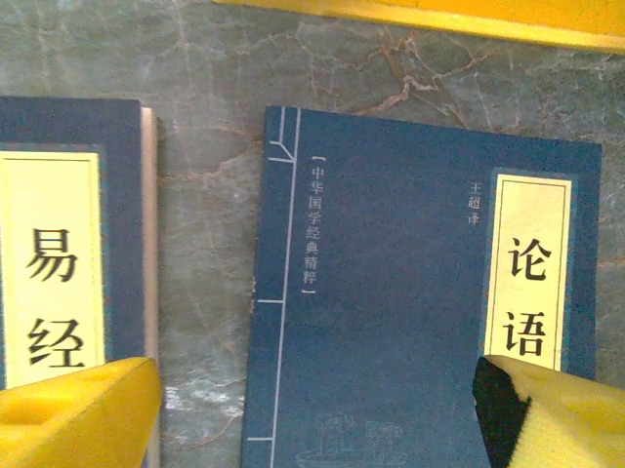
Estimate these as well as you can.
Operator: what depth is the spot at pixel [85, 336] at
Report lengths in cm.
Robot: About 12.1cm
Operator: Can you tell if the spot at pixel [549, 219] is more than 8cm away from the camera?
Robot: Yes
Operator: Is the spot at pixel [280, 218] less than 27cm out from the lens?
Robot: Yes
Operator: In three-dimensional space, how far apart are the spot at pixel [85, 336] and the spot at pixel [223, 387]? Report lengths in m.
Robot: About 0.050m
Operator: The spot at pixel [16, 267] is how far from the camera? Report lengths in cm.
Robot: About 11.8cm
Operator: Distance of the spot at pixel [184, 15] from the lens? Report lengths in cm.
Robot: About 13.4cm
